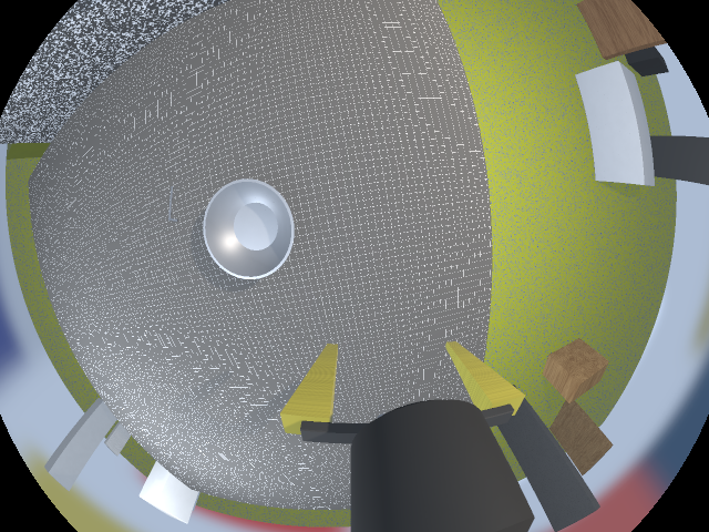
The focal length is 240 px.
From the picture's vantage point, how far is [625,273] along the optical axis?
1.052 m

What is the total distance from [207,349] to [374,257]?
0.971 feet

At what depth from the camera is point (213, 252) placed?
0.787 ft

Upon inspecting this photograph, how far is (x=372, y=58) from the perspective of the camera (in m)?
0.212

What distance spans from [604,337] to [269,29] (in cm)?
274.2

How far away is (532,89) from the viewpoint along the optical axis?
2.330 ft

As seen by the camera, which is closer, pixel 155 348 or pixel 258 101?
pixel 258 101

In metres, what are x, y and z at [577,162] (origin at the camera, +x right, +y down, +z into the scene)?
(1.232, -0.571, 0.816)

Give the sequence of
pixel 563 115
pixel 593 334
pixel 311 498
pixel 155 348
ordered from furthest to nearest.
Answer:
pixel 593 334 > pixel 563 115 > pixel 311 498 > pixel 155 348

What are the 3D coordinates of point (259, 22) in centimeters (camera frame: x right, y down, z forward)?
(-12.7, -32.7, 18.2)

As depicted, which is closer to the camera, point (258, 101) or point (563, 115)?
point (258, 101)

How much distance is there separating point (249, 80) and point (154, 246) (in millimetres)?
264

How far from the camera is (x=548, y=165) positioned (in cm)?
82.6

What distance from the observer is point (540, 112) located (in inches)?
29.40

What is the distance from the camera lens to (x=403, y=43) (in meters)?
0.205

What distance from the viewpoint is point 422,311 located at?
1.012ft

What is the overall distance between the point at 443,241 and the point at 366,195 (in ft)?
0.363
